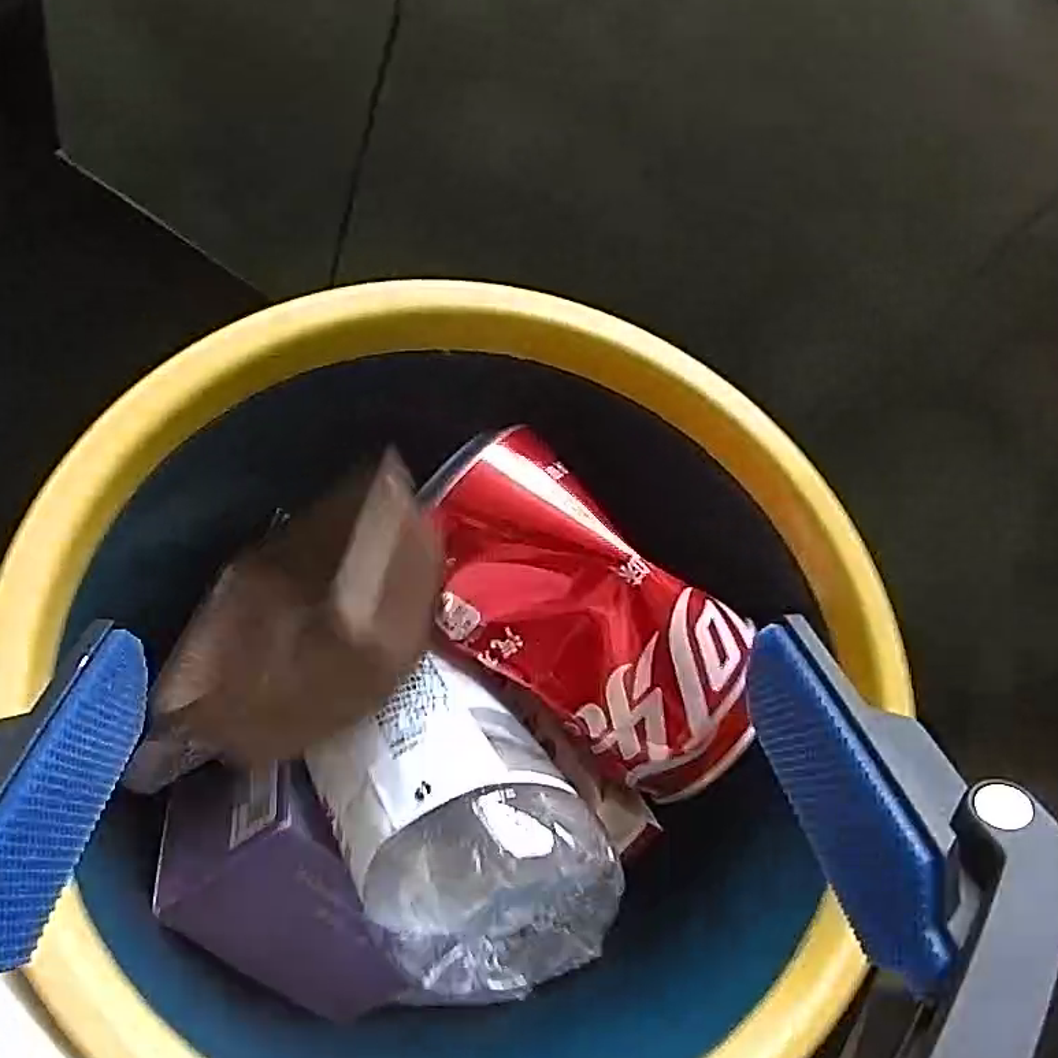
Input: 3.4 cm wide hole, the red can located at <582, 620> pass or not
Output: No
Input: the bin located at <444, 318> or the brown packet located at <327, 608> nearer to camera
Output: The brown packet
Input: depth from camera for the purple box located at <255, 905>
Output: 183 mm
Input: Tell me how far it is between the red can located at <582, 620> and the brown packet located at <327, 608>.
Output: 68 mm
